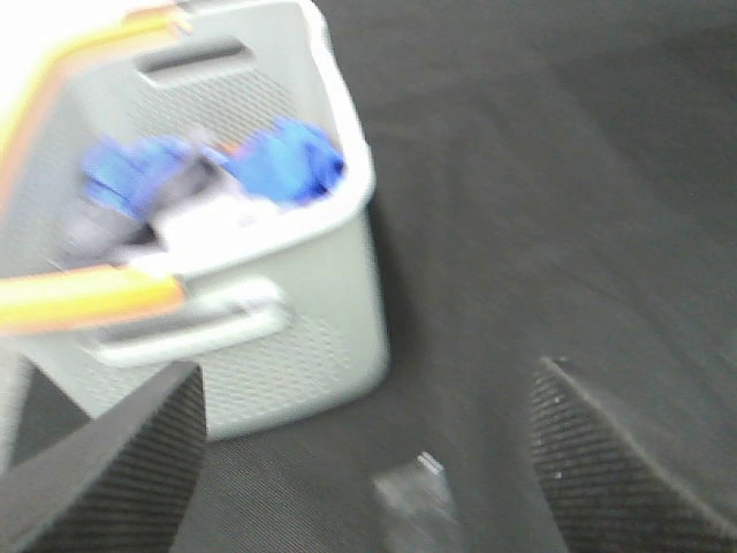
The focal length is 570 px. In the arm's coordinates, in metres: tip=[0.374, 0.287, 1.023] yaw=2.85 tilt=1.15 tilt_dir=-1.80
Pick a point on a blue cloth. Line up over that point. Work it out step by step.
Blue cloth: pixel (281, 163)
Spot straight below the gripper: below the image
Offset right in the image: about -0.101 m
Offset up in the image: about 0.369 m
Image right, in the arm's axes = (cos(yaw), sin(yaw)) = (cos(2.85), sin(2.85)) = (-0.958, 0.287)
Image up, in the arm's axes = (-sin(yaw), cos(yaw)) = (-0.287, -0.958)
Move = offset right * image right + offset up * image up = -0.101 * (-0.958, 0.287) + 0.369 * (-0.287, -0.958) = (-0.009, -0.382) m
Goal = tip + move = (0.374, 0.287) + (-0.009, -0.382) = (0.365, -0.095) m
Length of the move = sqrt((-0.009)^2 + (-0.382)^2) = 0.382 m
Lined up to begin with (within 0.02 m)? 0.382 >= 0.02, so no
